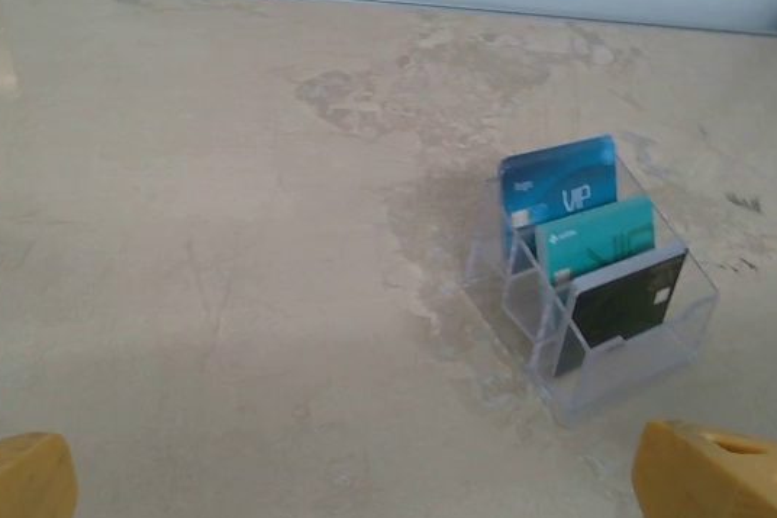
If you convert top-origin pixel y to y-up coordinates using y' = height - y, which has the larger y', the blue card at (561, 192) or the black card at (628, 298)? the blue card
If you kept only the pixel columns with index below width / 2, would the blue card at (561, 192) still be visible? no
